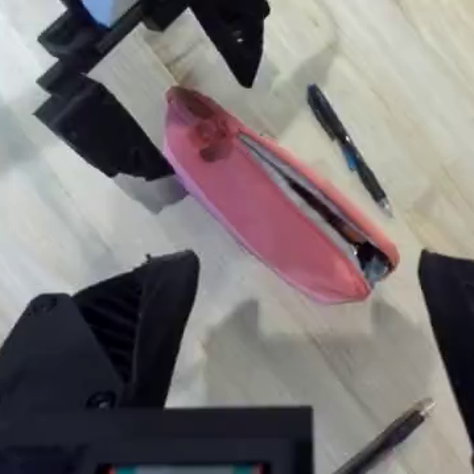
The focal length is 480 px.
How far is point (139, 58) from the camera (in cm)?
45.7
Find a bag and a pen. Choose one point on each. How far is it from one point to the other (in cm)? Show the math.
Bag: pixel (295, 222), depth ≈ 37.1 cm
Pen: pixel (321, 108), depth ≈ 45.6 cm
Difference across the image ≈ 11.1 cm
Depth difference = 45.6 - 37.1 = 8.5 cm
Distance = √(difference across the image² + depth difference²) = √(11.1² + 8.5²) = 14.0 cm
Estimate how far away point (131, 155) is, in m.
0.335
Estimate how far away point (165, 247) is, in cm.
43.0
